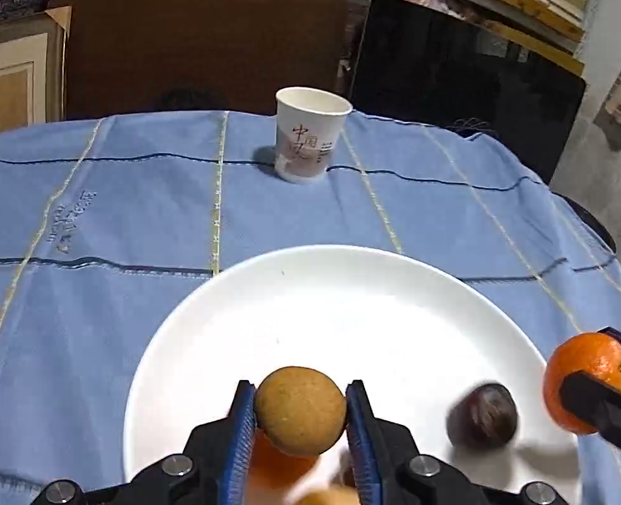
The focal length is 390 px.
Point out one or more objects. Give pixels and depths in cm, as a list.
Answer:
- small tan round fruit (300, 410): 10.1 cm
- white plate (368, 310): 25.8 cm
- white paper cup (309, 141): 35.5 cm
- dark round fruit (483, 415): 19.3 cm

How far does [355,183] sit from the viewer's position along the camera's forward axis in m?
0.410

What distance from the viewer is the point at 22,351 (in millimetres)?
188

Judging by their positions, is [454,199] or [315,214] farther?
[454,199]

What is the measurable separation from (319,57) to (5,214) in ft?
3.436

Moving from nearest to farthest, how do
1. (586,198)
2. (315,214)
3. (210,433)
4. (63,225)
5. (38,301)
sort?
(210,433), (38,301), (63,225), (315,214), (586,198)

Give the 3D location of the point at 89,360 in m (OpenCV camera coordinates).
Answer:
(-0.131, 0.061, 0.197)

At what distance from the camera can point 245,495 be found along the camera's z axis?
0.156 metres

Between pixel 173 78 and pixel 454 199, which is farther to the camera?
pixel 173 78

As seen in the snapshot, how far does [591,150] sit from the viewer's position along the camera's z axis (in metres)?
1.307

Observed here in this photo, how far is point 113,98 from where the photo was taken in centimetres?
98.5

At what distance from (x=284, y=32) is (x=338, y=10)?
0.594 feet

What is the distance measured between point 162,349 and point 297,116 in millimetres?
242

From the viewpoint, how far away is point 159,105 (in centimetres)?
104.7

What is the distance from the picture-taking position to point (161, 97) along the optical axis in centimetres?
103.7

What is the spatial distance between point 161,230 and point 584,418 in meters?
0.305

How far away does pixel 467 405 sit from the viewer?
20.2 cm

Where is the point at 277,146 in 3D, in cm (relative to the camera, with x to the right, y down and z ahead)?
(-3.2, -10.6, 37.7)
